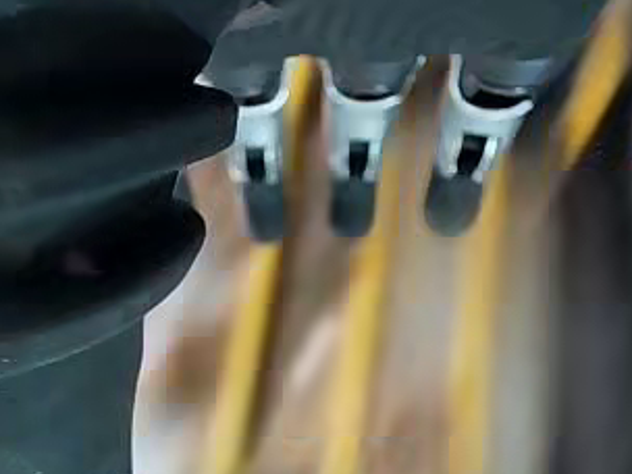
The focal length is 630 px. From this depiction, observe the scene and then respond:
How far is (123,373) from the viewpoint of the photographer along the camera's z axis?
0.08 meters

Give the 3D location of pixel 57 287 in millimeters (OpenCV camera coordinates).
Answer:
(-26, 5, 62)

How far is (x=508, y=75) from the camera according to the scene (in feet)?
0.39

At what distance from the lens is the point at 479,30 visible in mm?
103

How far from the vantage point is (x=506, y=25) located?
101 millimetres

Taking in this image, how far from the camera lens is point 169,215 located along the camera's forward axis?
0.235ft

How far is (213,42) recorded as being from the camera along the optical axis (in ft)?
0.27

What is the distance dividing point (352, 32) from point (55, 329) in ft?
0.23

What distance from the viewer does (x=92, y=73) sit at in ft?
0.19

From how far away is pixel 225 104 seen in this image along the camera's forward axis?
0.08m

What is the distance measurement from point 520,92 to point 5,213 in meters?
0.11

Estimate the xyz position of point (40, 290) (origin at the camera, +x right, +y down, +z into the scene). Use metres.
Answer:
(-0.027, 0.005, 0.061)

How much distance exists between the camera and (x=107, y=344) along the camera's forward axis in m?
0.07

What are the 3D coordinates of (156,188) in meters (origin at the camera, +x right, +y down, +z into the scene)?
(-0.018, -0.005, 0.071)
